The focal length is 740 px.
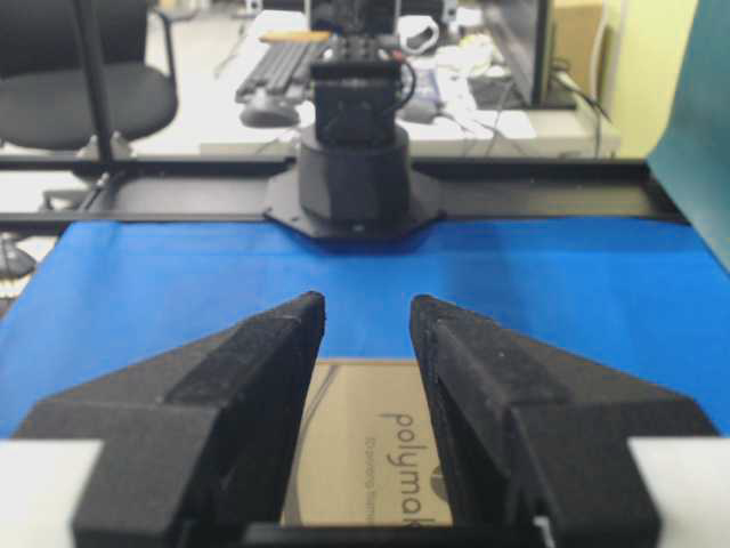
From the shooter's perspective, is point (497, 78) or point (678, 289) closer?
point (678, 289)

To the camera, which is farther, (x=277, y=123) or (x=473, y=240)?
(x=277, y=123)

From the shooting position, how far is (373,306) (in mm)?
536

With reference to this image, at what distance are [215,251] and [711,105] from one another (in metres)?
0.412

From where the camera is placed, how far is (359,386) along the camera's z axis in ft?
1.424

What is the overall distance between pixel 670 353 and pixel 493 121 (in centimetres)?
68.6

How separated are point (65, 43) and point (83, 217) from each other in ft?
4.169

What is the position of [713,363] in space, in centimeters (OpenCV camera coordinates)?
(23.0, 5.1, 48.2)

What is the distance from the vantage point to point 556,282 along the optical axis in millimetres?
567

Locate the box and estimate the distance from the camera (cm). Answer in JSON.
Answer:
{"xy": [365, 446], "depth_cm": 39.0}

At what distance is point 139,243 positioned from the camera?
61.7cm

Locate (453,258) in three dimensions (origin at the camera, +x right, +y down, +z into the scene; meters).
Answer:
(0.075, -0.021, 0.597)

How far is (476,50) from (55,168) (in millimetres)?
915

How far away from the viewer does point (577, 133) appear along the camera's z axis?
1.085 metres

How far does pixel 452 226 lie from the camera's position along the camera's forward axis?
64.4 cm

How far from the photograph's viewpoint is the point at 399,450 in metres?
0.386

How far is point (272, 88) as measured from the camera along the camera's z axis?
3.887 feet

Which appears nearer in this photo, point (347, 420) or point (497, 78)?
point (347, 420)

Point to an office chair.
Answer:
(80, 80)
